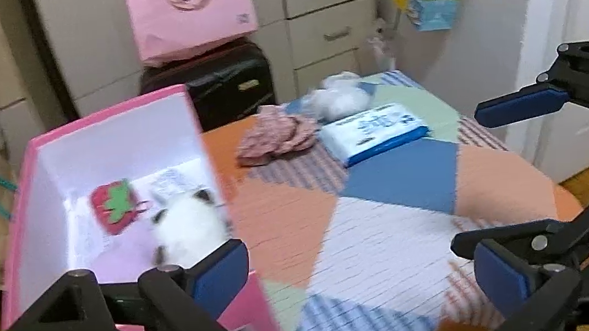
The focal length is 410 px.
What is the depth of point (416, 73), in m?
1.387
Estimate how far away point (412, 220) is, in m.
0.420
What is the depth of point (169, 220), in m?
0.332
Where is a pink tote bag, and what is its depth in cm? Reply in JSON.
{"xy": [187, 0], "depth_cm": 93.4}
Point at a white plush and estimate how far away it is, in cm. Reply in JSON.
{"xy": [190, 224], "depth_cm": 33.3}
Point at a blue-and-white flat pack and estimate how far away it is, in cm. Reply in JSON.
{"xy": [380, 132], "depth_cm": 49.8}
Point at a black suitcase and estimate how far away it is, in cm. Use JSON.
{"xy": [226, 83], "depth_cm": 99.8}
